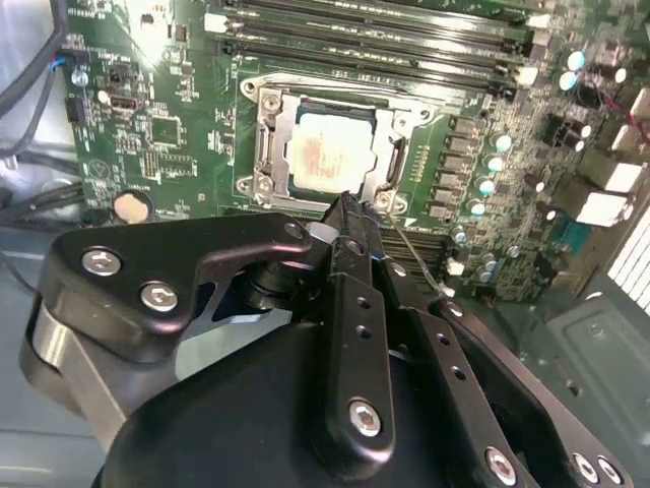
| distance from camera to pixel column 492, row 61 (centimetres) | 20 |
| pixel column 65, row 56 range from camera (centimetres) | 20 |
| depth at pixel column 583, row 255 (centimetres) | 24 |
